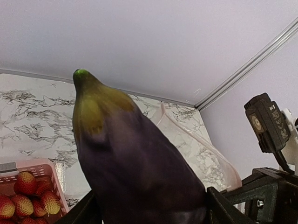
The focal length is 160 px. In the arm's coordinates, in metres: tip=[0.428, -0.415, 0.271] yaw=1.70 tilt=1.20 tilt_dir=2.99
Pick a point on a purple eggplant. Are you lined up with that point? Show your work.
Purple eggplant: pixel (135, 163)
Where the gripper would land if lowered straight down: (153, 196)
Error right in the image ≈ -0.030 m
Error up in the image ≈ 0.007 m
Image right, in the arm's axes = (cos(yaw), sin(yaw)) = (cos(1.70), sin(1.70)) = (-0.129, 0.992)
Image up, in the arm's axes = (-sin(yaw), cos(yaw)) = (-0.992, -0.129)
Move = error right × image right + error up × image up = -0.030 × (-0.129, 0.992) + 0.007 × (-0.992, -0.129) = (-0.003, -0.031) m
Target = tip + move = (0.428, -0.415) + (-0.003, -0.031) = (0.425, -0.446) m
Length of the move = √((-0.003)² + (-0.031)²) = 0.031 m
Lined up (within 0.02 m)? 0.031 ≥ 0.02, so no
